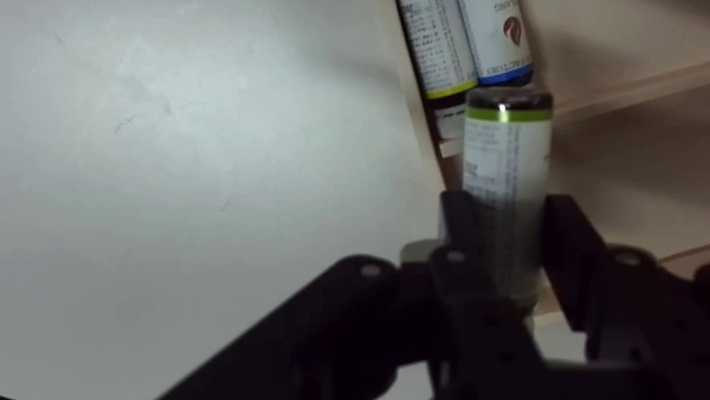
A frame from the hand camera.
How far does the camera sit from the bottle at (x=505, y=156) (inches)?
Around 6.2 in.
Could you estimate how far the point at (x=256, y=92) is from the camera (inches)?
About 10.9 in.
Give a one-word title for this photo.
Grasp
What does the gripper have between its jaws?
A small labelled bottle
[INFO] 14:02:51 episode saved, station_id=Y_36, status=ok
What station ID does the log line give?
The station ID in the log is Y_36.
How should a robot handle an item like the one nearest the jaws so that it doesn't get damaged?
Grip it gently and avoid dropping it
